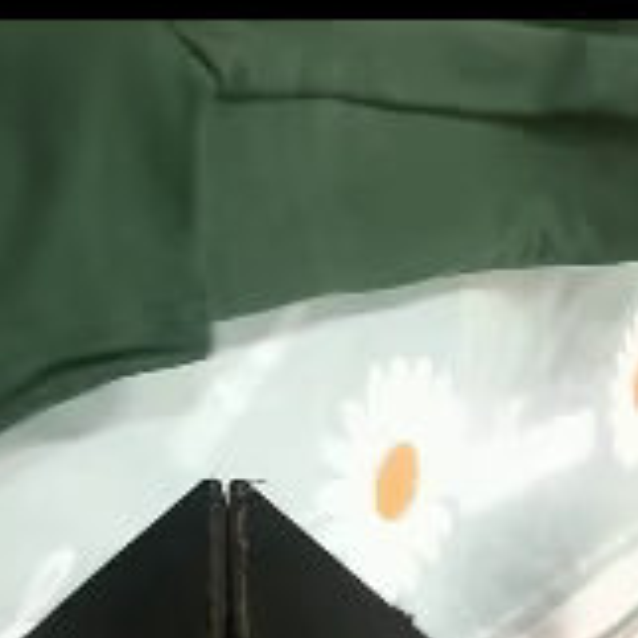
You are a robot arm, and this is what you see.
The camera's distance to the point at [513, 616] comes out to 22 inches.
The 3D distance between the point at [398, 536] and the point at [544, 168] comes to 8 inches.
Seen from the camera, of the point at [354, 362] and the point at [544, 168] the further one is the point at [544, 168].
The point at [398, 362] is at a depth of 17 inches.
The distance between the lens and the point at [608, 223] is 22 inches.
Relative to the camera, the point at [398, 536] sits at a depth of 18 inches.
